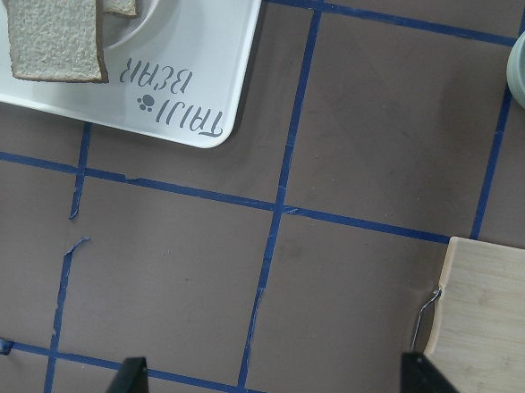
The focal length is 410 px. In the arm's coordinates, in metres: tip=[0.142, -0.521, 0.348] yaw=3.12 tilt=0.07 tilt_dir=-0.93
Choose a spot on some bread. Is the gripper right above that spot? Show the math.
Bread: at (55, 35)
Going straight down, the gripper lands at: (263, 250)
Gap right in the picture ~ -0.211 m
Gap up in the picture ~ 0.236 m
Picture right, in the arm's axes = (cos(yaw), sin(yaw)) = (cos(3.12), sin(3.12)) = (-1.000, 0.022)
Picture up, in the arm's axes = (-sin(yaw), cos(yaw)) = (-0.022, -1.000)
Move = gap right * picture right + gap up * picture up = -0.211 * (-1.000, 0.022) + 0.236 * (-0.022, -1.000) = (0.206, -0.241) m
Target = tip + move = (0.142, -0.521) + (0.206, -0.241) = (0.348, -0.762) m
Distance to move = sqrt(0.206**2 + (-0.241)**2) = 0.317 m
Lined up (within 0.02 m)? 0.317 >= 0.02, so no
